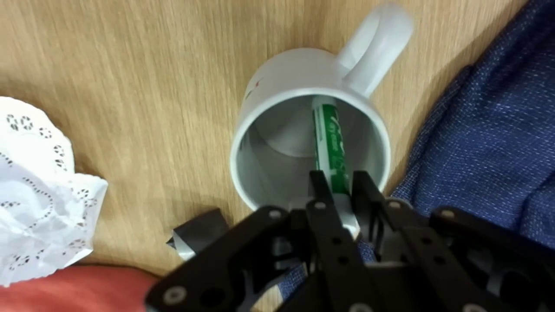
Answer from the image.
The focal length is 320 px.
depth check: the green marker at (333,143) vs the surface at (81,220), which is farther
surface at (81,220)
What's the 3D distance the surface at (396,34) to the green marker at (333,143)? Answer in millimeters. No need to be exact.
65
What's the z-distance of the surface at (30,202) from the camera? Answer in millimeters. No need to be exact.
285
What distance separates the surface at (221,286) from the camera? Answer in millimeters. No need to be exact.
86
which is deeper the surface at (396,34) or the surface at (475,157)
surface at (475,157)
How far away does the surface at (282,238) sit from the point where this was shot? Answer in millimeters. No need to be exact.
117
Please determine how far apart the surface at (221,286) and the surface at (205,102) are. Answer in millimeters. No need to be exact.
191
